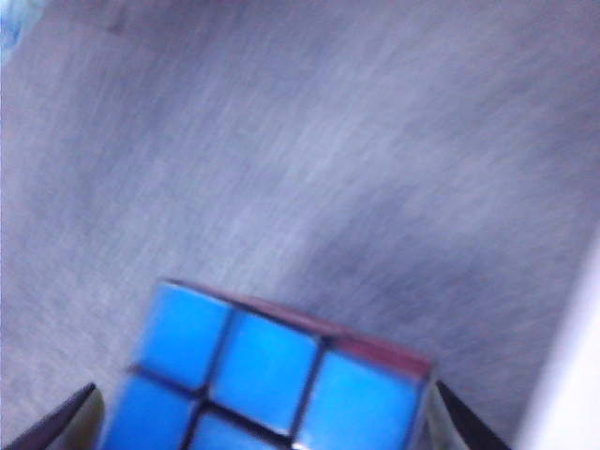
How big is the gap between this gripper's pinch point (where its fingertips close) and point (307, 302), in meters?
0.044

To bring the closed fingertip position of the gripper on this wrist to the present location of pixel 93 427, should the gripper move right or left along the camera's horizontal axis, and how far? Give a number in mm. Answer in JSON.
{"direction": "left", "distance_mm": 32}

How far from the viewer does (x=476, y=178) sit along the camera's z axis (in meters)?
0.135

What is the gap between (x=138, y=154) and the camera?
0.177 metres

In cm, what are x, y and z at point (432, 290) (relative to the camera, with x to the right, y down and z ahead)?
(3.8, 2.0, 12.8)

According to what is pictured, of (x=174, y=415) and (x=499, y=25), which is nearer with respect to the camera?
(x=174, y=415)

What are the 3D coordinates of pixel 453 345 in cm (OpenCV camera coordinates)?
(4.2, 3.5, 12.2)

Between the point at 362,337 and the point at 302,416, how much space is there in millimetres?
58

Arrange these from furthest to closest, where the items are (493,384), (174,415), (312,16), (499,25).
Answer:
(312,16) > (499,25) > (493,384) > (174,415)

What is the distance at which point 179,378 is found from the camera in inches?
3.17

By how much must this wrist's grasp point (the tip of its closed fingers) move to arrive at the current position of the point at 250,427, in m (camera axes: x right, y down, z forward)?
(-0.001, -0.002, -0.021)

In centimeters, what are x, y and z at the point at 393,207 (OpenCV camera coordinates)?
(2.9, -0.5, 14.0)

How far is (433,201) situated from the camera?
0.449 ft

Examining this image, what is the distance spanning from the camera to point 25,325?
0.536 ft

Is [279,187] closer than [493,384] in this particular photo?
No

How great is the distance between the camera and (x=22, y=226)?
18.1 centimetres

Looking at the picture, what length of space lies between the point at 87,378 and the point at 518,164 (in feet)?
0.526

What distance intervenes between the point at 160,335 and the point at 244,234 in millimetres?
70

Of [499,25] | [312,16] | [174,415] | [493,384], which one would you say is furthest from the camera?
[312,16]

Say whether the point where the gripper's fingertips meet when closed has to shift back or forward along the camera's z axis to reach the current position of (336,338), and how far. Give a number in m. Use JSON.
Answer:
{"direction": "back", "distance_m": 0.017}

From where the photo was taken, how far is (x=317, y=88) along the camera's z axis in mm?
163

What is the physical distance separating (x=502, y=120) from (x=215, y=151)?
103mm

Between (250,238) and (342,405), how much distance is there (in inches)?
3.41

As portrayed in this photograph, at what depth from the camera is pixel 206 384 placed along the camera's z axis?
7.9 cm

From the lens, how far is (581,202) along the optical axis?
0.411ft

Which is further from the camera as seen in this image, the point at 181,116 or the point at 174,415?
the point at 181,116

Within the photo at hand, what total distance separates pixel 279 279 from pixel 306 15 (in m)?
0.109
